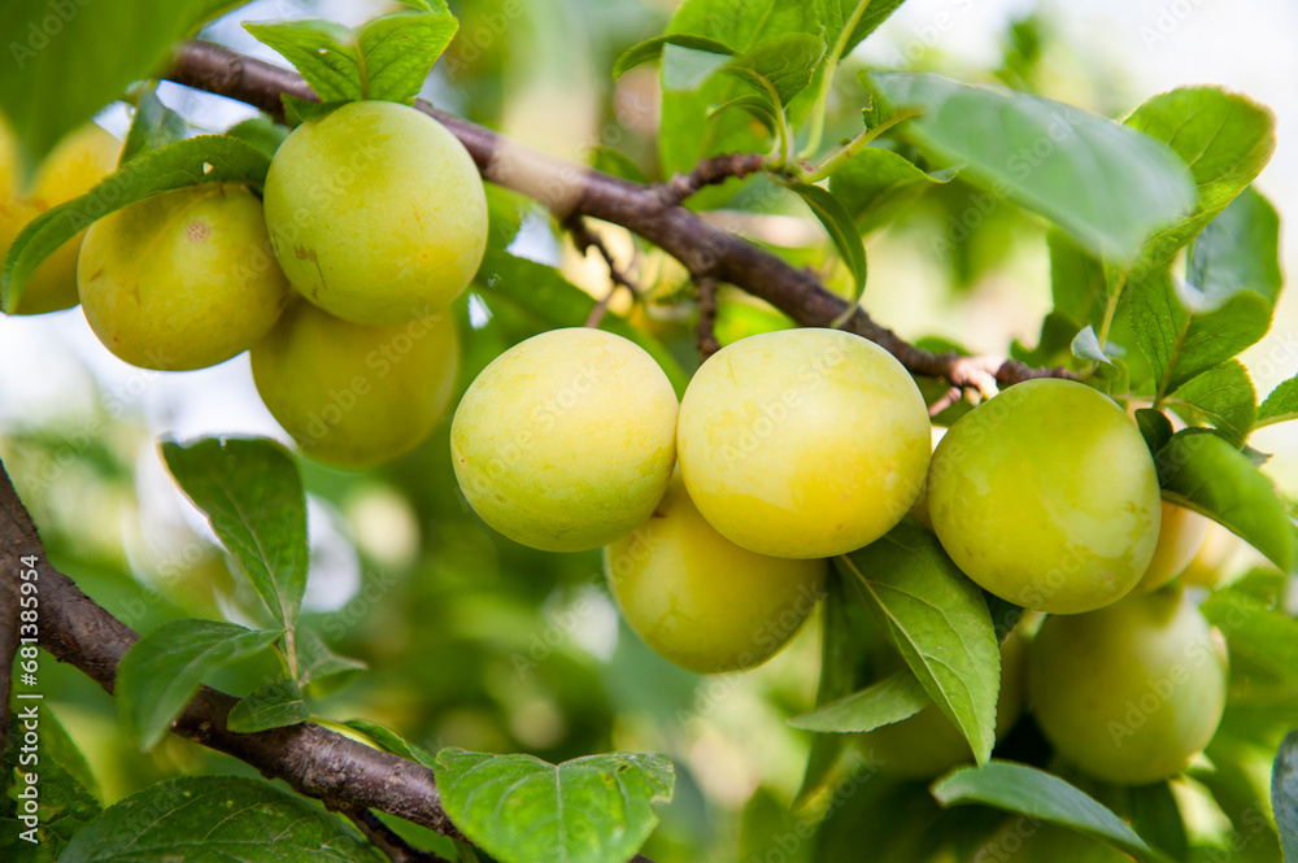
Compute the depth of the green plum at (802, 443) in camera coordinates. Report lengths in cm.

19.6

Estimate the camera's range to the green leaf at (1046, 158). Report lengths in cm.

15.3

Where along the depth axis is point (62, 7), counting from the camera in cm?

15.6

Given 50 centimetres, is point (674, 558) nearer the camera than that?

Yes.

